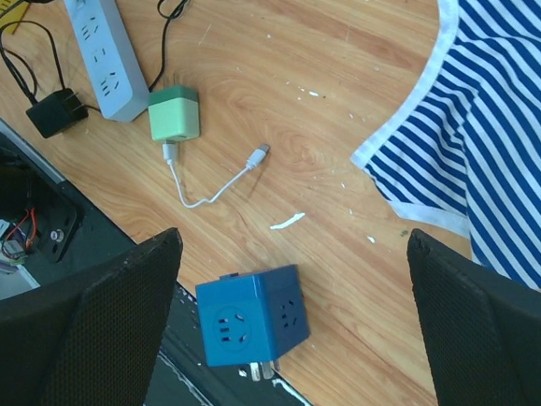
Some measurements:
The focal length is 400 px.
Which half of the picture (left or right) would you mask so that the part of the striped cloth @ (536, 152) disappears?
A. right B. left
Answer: A.
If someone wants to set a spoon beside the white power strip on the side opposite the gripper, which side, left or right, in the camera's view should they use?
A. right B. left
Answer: B.
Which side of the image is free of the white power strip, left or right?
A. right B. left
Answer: A.
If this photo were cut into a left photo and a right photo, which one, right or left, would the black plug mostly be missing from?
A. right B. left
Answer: A.
